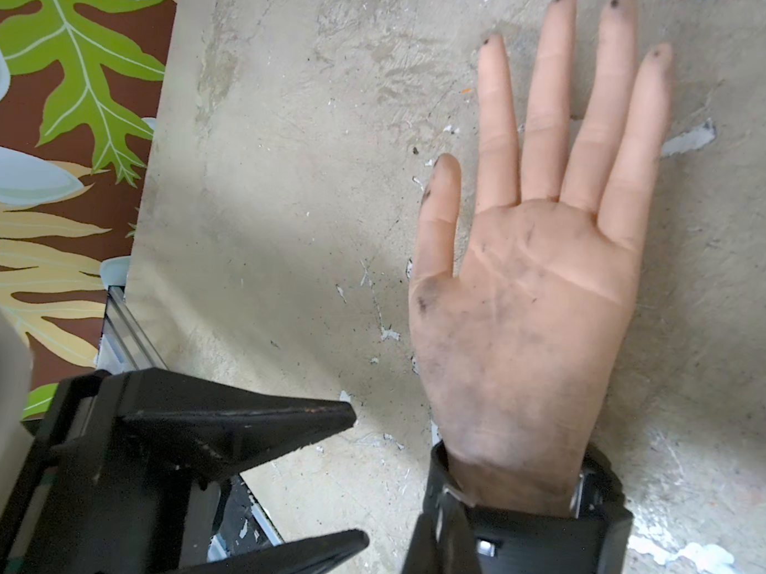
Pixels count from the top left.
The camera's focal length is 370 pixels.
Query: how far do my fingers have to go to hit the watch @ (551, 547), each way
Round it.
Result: Right: 4 centimeters, down: 2 centimeters, forward: 1 centimeter.
